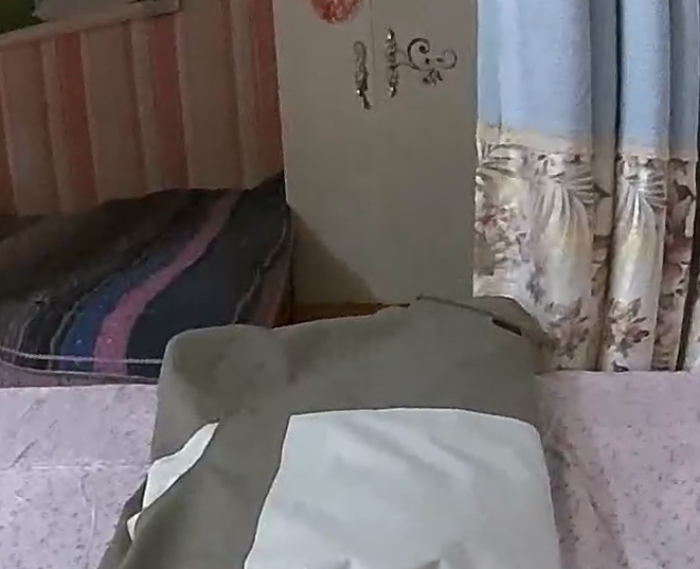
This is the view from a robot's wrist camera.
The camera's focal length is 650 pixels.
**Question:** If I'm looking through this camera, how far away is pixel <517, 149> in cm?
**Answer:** around 64.9 centimeters

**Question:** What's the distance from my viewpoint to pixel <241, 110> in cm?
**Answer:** around 321.6 centimeters

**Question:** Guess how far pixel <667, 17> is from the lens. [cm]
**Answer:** around 53.8 centimeters

